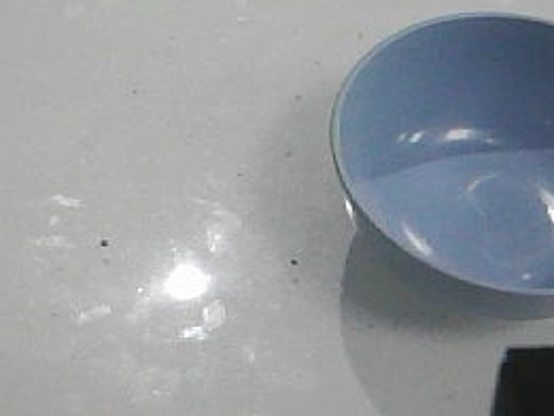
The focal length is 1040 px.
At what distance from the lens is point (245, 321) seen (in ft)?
1.330

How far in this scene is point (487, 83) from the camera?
0.447 metres

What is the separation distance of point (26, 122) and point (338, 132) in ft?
0.506

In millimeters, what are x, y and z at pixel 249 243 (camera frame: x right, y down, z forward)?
(-11, 14, 428)

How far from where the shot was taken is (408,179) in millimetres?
443

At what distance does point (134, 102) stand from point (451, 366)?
18.4cm

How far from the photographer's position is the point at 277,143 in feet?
1.505

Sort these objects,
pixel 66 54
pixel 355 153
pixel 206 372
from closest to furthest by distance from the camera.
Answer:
pixel 206 372
pixel 355 153
pixel 66 54

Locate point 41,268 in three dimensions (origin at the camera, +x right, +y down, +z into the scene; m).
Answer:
(-0.095, 0.024, 0.417)

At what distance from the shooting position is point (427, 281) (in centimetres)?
38.1

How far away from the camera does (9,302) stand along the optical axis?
1.338 feet

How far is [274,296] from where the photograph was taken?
413 mm

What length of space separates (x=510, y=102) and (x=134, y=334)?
7.38 inches

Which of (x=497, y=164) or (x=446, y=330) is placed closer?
(x=446, y=330)

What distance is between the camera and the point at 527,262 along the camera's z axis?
425mm

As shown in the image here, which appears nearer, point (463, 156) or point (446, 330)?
point (446, 330)

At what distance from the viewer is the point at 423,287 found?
1.287ft

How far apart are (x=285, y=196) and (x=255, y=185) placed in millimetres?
14

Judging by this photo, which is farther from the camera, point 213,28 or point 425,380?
point 213,28

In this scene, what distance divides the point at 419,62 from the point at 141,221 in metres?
0.134

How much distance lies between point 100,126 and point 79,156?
0.019 metres

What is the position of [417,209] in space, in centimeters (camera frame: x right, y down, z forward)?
(5.9, 0.0, 43.6)

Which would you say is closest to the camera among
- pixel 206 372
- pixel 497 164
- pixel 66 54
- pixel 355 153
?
pixel 206 372
